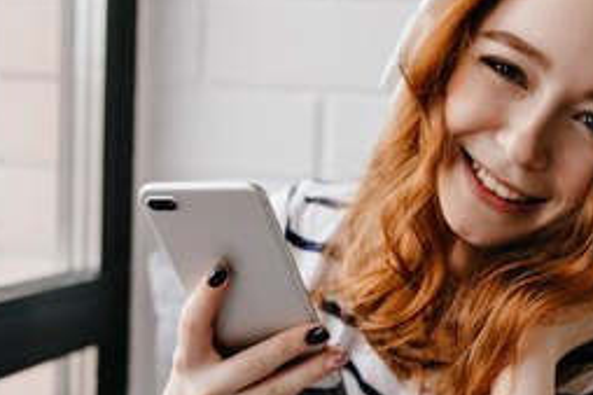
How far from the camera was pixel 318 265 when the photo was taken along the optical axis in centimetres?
123

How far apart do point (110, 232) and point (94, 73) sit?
188mm

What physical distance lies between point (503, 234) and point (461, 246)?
0.06m

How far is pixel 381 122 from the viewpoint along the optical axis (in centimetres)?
154

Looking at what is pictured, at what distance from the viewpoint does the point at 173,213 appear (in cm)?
98

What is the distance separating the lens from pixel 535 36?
1.00m

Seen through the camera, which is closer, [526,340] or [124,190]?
[526,340]

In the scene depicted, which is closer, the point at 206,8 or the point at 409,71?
the point at 409,71

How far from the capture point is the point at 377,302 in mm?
1146

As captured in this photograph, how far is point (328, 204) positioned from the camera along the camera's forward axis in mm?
1257

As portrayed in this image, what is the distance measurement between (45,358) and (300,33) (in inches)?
18.6

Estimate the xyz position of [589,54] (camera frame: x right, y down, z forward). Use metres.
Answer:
(0.22, -0.11, 0.98)

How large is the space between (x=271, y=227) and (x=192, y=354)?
138mm

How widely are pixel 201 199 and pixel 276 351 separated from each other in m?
0.13

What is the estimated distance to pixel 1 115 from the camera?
4.69 feet

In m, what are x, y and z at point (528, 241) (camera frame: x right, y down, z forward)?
(0.19, 0.04, 1.08)

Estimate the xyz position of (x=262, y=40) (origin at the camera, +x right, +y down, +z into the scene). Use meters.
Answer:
(-0.04, -0.18, 1.58)

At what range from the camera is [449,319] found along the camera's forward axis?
1105mm

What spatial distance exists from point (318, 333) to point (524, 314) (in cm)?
16

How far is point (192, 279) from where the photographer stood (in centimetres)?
104
